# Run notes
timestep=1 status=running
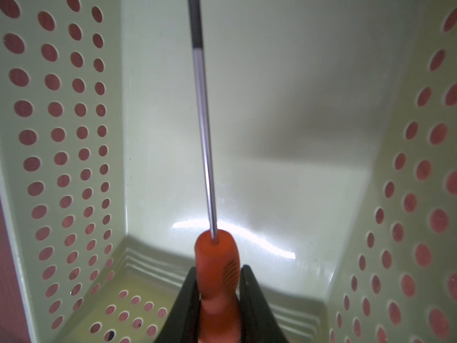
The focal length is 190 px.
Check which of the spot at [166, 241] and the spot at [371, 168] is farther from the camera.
the spot at [166, 241]
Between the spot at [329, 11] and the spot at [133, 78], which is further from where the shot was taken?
the spot at [133, 78]
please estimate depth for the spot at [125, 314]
175 millimetres
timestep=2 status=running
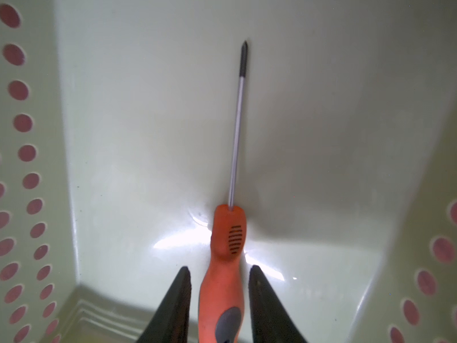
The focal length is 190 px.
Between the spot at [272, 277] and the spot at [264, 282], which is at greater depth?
the spot at [272, 277]
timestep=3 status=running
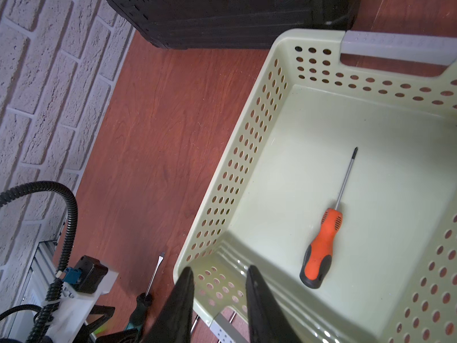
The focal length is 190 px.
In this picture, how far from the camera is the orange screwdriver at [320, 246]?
213 millimetres
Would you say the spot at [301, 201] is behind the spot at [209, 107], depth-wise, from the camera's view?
nope
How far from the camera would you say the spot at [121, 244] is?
391 millimetres
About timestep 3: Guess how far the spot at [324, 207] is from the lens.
234 millimetres
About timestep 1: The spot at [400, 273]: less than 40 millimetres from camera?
nope
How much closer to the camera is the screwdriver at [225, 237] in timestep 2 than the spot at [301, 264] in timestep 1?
55 millimetres
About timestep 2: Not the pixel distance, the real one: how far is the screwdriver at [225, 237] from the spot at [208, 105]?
63 millimetres
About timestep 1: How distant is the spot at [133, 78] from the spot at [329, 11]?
140 millimetres
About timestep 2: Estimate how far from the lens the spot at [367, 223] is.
100 millimetres
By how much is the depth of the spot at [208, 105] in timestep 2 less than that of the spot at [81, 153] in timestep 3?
463 millimetres
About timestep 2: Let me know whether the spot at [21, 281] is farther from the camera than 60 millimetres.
yep
